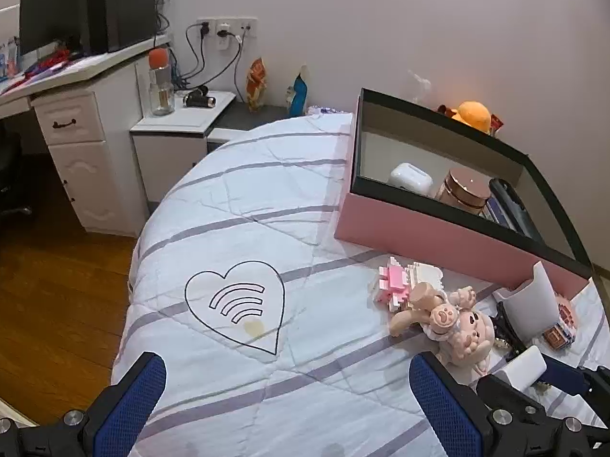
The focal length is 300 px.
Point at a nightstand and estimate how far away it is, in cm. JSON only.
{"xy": [177, 131], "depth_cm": 87.0}
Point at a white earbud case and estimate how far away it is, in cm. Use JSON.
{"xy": [409, 177], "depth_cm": 26.3}
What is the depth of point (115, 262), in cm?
105.2
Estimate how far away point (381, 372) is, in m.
0.165
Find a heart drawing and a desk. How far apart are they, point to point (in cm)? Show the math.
Heart drawing: at (237, 304), depth ≈ 18.3 cm
Desk: at (72, 98), depth ≈ 61.0 cm
Difference in the image plane ≈ 82.0 cm
Depth difference = 61.0 - 18.3 = 42.7 cm
Distance = sqrt(difference in the image plane^2 + depth difference^2) = sqrt(82.0^2 + 42.7^2) = 92.5 cm
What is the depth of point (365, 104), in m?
0.341
